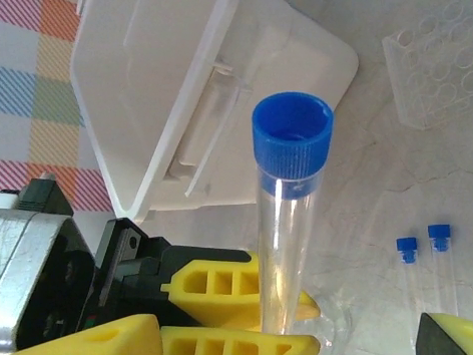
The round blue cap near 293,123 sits 0.050 m from the gripper's fingertips.
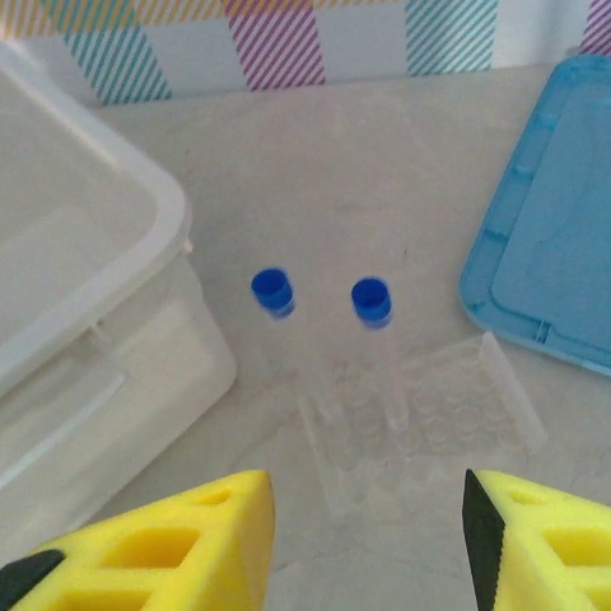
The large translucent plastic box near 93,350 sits 0.168 m from the gripper's fingertips.
